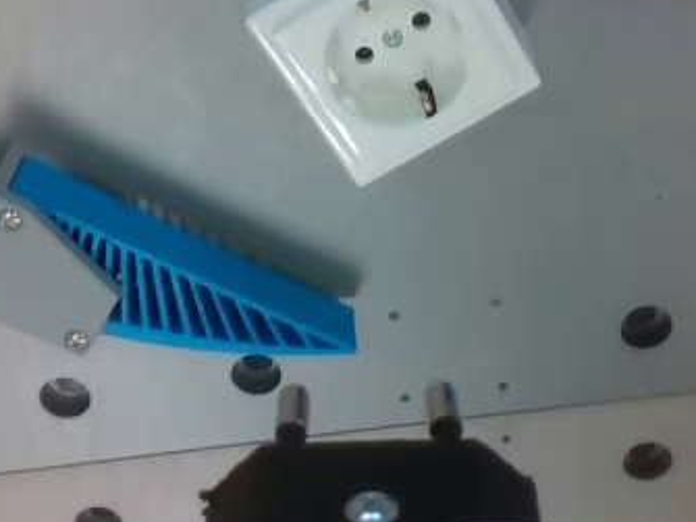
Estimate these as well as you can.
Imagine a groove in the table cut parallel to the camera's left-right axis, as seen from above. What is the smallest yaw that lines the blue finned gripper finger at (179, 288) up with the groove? 31°
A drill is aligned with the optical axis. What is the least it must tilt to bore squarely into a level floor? 30°
